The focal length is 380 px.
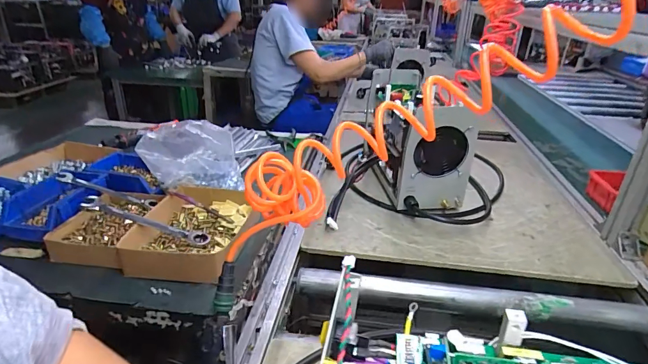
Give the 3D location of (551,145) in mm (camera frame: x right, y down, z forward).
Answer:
(755, -119, 1249)

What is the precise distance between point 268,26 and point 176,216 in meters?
0.918

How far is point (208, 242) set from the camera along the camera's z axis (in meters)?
0.642

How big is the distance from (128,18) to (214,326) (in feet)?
7.649

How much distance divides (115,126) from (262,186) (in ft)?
3.329

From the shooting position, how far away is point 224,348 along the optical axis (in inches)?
18.93

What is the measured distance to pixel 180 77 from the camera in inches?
89.57

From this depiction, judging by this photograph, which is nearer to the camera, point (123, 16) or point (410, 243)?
point (410, 243)

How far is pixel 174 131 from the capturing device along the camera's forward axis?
2.495ft

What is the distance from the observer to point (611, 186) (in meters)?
0.897

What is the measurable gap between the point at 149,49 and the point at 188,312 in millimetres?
2363

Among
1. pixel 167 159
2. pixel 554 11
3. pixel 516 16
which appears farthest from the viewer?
pixel 516 16

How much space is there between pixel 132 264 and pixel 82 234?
148 mm

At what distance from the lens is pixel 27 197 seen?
73.4 cm

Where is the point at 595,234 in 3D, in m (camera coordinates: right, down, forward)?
(0.578, 0.113, 0.802)

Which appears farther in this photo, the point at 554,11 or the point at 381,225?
the point at 381,225

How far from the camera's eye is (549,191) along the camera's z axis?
0.958 metres

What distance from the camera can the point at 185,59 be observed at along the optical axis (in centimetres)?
256.4

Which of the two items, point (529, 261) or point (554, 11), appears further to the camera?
point (529, 261)

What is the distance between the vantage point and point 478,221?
0.787m

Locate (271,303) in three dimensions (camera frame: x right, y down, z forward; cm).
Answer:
(-8.1, 18.8, 59.3)

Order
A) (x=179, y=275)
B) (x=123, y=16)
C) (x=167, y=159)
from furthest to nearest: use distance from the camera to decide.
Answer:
(x=123, y=16)
(x=167, y=159)
(x=179, y=275)

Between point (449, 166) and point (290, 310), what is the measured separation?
1.476ft
